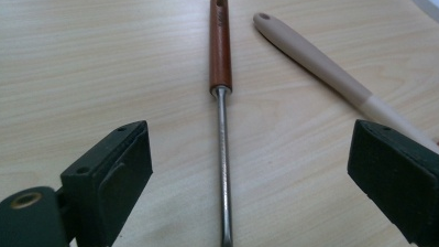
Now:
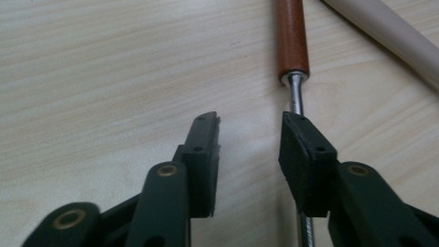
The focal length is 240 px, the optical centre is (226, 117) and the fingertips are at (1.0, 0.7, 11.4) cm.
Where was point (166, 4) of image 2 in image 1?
[154, 43]
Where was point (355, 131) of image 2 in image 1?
[291, 134]
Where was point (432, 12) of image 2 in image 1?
[356, 54]
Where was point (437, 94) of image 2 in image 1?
[357, 111]
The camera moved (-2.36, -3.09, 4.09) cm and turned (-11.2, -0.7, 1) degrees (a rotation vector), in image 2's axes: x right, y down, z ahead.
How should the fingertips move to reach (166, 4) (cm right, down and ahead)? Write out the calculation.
Match in image 1: (154, 43)
Lens distortion: small
Corrected for the turn = (154, 43) rotated by (11.2, 0.7, -1) degrees = (149, -11)
Parallax in x = 149 - 166 = -17 px
Pixels from centre = 149 - 226 = -77 px
Depth = (focal length * move right - pixels from centre * move ahead) / parallax = (240 * (-2.36) - (-77) * 4.09) / (-17) = (-566.4 - (-314.93)) / (-17) = -251.47 / (-17) = 14.8 cm
Right of the camera = (x - centre x) * depth / focal length = (166 - 226) * 14.8 / 240 = -3.7 cm
Down from the camera = (y - centre y) * depth / focal length = (4 - 117) * 14.8 / 240 = -7.0 cm
From the fingertips = (right, down, depth) - fingertips = (-3.7, -7.0, 14.8) - (1.0, 0.7, 11.4) = (-4.7, -7.7, 3.4) cm
If I closed now, would that point be between the fingertips? no
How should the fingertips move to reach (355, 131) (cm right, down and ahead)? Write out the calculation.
Match in image 1: (291, 134)
Lens distortion: small
Corrected for the turn = (291, 134) rotated by (11.2, 0.7, -1) degrees = (294, 86)
Parallax in x = 294 - 355 = -61 px
Pixels from centre = 294 - 226 = 68 px
Depth = (focal length * move right - pixels from centre * move ahead) / parallax = (240 * (-2.36) - 68 * 4.09) / (-61) = (-566.4 - 278.12) / (-61) = -844.52 / (-61) = 13.8 cm
Right of the camera = (x - centre x) * depth / focal length = (355 - 226) * 13.8 / 240 = 7.4 cm
Down from the camera = (y - centre y) * depth / focal length = (131 - 117) * 13.8 / 240 = 0.8 cm
From the fingertips = (right, down, depth) - fingertips = (7.4, 0.8, 13.8) - (1.0, 0.7, 11.4) = (6.4, 0.1, 2.4) cm
If I closed now, would that point be between the fingertips? no
